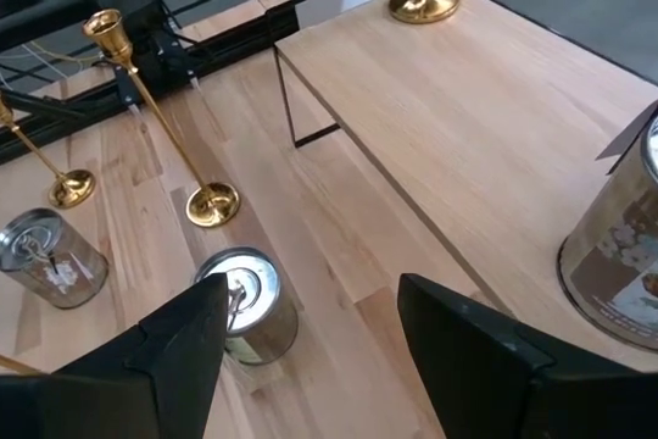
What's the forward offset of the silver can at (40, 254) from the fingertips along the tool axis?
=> 24.5cm
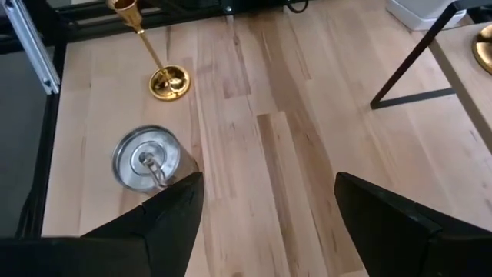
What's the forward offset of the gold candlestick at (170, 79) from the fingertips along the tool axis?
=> 31.6cm
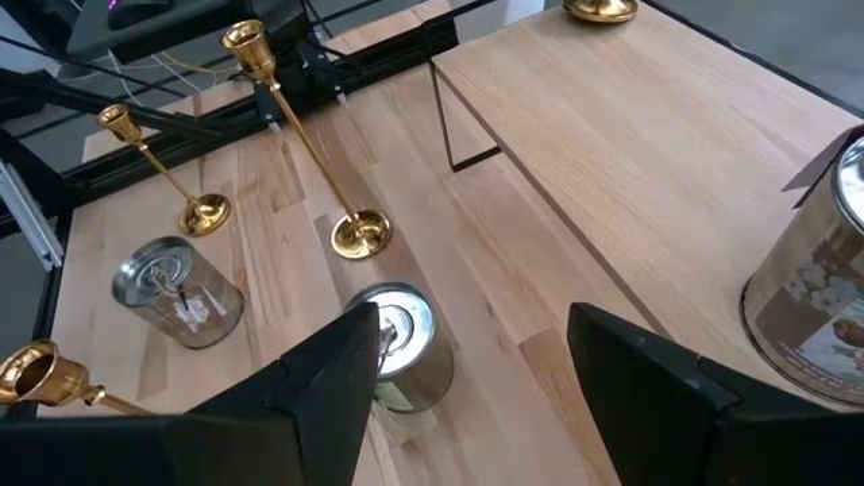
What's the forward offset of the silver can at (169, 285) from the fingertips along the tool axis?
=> 24.7cm
